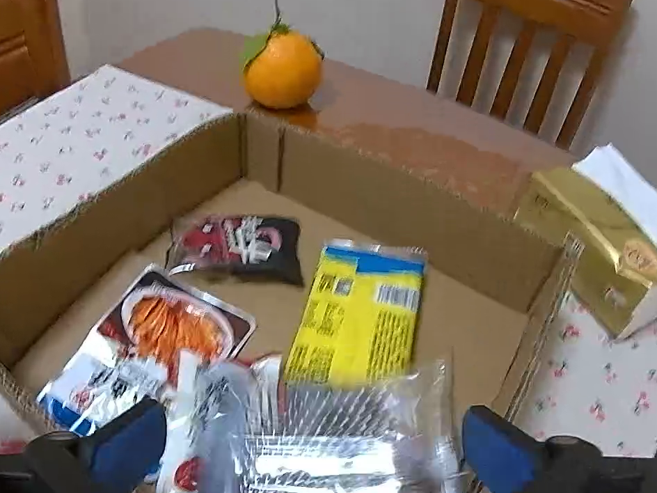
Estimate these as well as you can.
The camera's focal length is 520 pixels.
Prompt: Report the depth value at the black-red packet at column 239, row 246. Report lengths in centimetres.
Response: About 32.3 centimetres.

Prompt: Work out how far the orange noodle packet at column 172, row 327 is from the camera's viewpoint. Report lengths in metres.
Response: About 0.289 metres from the camera.

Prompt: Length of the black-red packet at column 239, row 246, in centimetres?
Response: I'd say 8.0 centimetres.

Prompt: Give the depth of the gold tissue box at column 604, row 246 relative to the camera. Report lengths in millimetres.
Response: I'd say 322 millimetres.

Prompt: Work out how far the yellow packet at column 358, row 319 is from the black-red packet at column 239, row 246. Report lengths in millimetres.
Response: Somewhere around 90 millimetres.

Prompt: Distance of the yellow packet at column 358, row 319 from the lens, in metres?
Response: Maybe 0.291 metres.

